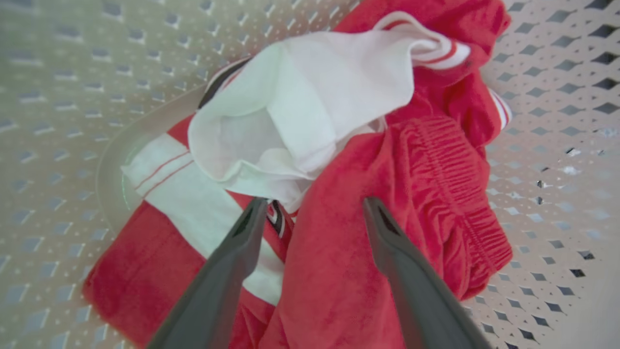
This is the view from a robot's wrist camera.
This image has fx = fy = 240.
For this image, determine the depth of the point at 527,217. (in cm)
In camera coordinates, the point at 527,217 has a depth of 15.9cm.
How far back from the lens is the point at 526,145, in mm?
The distance between the lens and the point at 526,145 is 148mm.
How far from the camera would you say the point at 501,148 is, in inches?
Seen from the camera, the point at 501,148 lies at a depth of 6.4in.
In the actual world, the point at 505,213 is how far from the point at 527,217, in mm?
Straight-line distance, the point at 505,213 to the point at 527,217: 14mm.
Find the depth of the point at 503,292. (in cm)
The point at 503,292 lies at roughly 15.7cm from the camera.
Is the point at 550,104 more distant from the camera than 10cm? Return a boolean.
true
